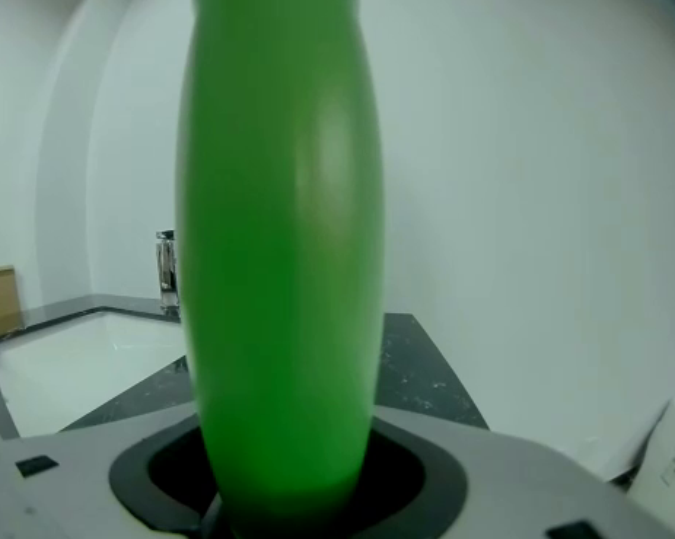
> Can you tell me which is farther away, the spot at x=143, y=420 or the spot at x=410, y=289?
the spot at x=410, y=289
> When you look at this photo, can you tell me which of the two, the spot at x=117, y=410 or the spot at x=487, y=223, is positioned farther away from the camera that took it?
the spot at x=487, y=223
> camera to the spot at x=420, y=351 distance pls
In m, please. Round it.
approx. 0.24 metres
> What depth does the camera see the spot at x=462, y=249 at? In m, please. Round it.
approx. 0.39 metres
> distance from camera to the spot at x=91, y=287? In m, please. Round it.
approx. 0.49 metres
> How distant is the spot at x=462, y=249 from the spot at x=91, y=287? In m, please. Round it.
approx. 1.10 metres
